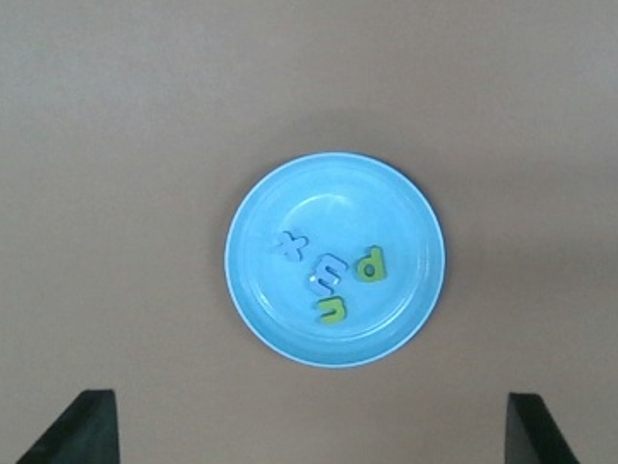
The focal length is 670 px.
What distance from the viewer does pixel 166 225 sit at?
25.00 inches

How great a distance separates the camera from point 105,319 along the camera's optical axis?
65.4 centimetres

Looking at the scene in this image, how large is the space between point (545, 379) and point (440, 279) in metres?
0.156

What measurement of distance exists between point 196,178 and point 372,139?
6.63 inches

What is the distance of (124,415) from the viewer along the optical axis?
2.203ft

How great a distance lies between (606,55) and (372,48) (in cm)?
21.9

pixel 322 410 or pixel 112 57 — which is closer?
pixel 112 57

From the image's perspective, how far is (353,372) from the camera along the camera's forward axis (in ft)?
2.147

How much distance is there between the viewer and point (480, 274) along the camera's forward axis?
631 mm

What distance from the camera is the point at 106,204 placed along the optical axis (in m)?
0.634

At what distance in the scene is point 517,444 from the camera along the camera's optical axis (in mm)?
141

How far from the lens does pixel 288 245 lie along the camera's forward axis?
628 mm

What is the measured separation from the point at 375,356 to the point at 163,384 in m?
0.209

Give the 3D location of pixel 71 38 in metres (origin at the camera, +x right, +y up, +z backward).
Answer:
(-0.217, 0.178, -0.608)

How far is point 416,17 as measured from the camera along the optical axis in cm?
59.2

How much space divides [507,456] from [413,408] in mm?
525

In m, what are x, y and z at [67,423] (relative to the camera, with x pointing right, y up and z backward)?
(-0.048, -0.038, -0.139)

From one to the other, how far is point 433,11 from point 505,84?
0.313ft

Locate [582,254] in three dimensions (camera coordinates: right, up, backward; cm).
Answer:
(26.3, -2.1, -62.3)

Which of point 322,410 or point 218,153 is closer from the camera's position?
point 218,153
